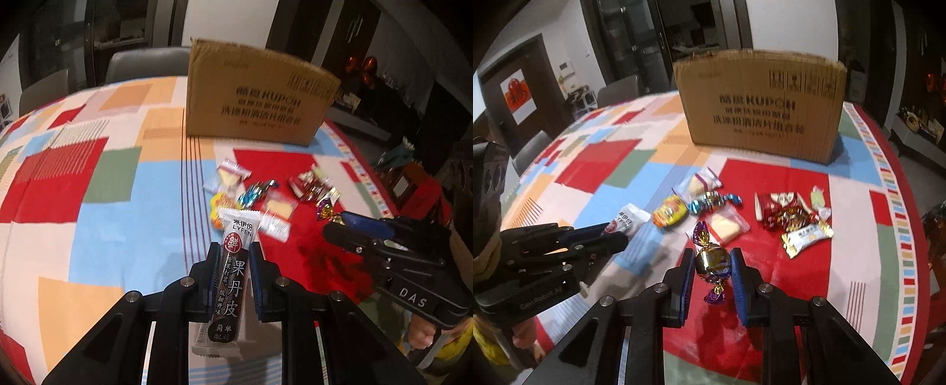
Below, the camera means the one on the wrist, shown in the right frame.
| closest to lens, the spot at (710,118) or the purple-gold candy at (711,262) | The purple-gold candy at (711,262). |
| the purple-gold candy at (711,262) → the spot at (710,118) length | 8.7 inches. |
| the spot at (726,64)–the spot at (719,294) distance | 9.5 inches. |
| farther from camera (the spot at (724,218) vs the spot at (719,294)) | The spot at (724,218). |
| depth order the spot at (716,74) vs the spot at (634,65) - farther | The spot at (634,65). |
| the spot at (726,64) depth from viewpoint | 7.0 inches. |
